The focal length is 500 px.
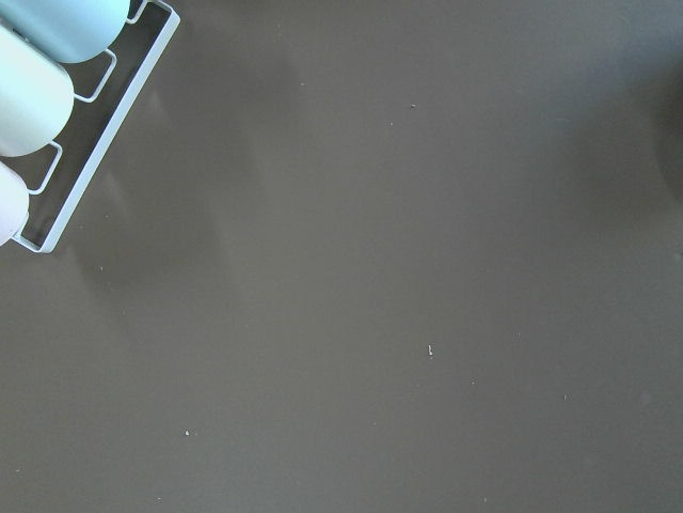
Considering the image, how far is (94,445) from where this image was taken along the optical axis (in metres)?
0.402

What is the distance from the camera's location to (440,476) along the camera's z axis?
0.382 m

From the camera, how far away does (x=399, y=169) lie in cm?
38.9

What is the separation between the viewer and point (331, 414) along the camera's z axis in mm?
389

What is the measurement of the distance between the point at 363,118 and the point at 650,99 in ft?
0.719

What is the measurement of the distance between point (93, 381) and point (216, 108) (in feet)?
0.795

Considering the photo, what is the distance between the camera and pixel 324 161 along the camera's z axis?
1.290 ft

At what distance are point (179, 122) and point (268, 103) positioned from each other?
0.074m

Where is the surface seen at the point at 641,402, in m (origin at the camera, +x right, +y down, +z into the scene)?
(0.226, 0.108, 0.373)

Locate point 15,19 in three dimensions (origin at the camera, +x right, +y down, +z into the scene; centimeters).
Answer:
(-19.3, -14.2, 29.2)

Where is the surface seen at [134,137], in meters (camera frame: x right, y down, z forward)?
(-0.169, -0.099, 0.405)

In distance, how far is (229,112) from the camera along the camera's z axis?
1.310ft

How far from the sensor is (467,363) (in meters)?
0.383

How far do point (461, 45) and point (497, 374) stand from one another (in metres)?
0.257

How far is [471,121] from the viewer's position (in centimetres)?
38.6

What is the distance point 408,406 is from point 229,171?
23.3 centimetres

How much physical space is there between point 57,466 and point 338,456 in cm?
23.1

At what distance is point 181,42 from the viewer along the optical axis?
1.322 ft
